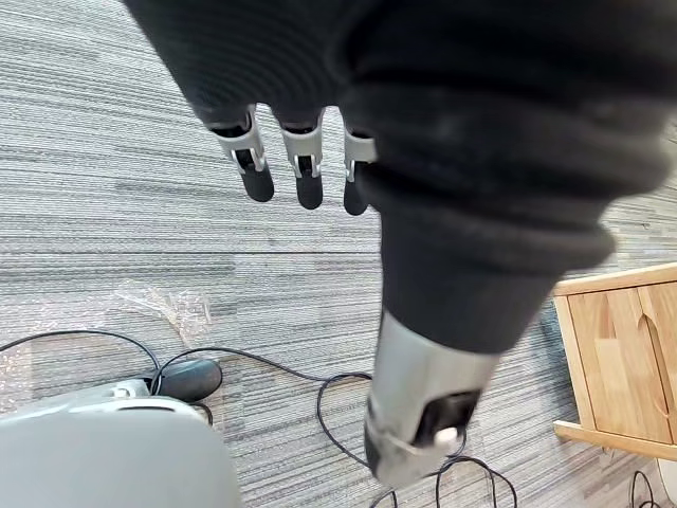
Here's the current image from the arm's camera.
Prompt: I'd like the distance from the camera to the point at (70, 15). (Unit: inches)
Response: 23.3 in

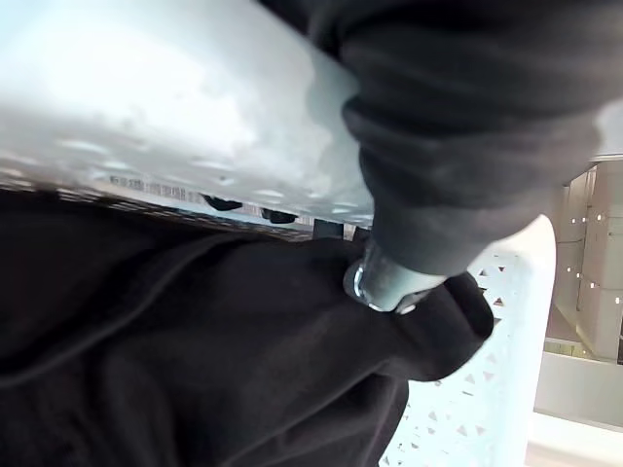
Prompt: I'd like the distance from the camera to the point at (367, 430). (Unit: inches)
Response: 4.9 in

